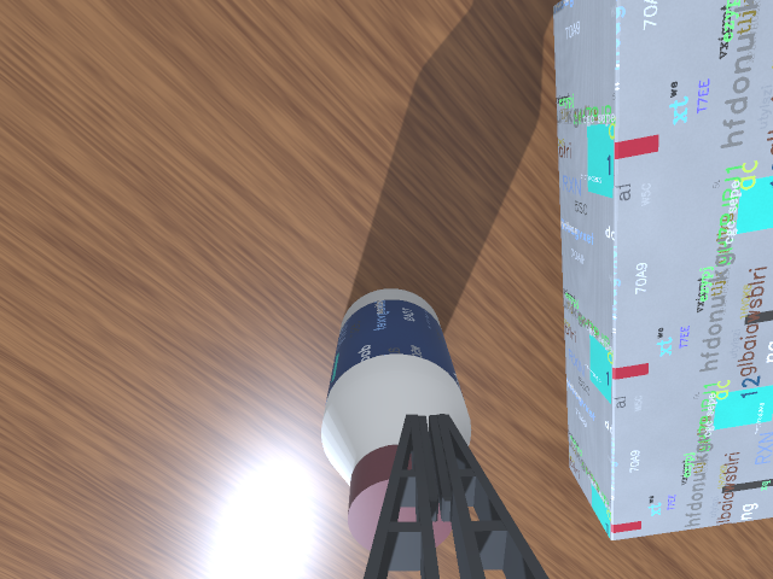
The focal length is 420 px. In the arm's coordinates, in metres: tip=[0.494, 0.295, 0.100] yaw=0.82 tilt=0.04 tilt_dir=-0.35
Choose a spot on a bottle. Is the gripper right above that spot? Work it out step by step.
Bottle: at (378, 396)
Going straight down, the gripper lands at: (403, 279)
Error right in the image ≈ -0.012 m
Error up in the image ≈ -0.010 m
Image right, in the arm's axes = (cos(yaw), sin(yaw)) = (cos(0.82), sin(0.82)) = (0.682, 0.731)
Image up, in the arm's axes = (-sin(yaw), cos(yaw)) = (-0.731, 0.682)
Move = error right × image right + error up × image up = -0.012 × (0.682, 0.731) + (-0.010) × (-0.731, 0.682) = (-0.001, -0.016) m
Goal = tip + move = (0.494, 0.295) + (-0.001, -0.016) = (0.493, 0.279) m
Length of the move = √((-0.001)² + (-0.016)²) = 0.016 m
Lined up (within 0.02 m)? 0.016 < 0.02, so yes
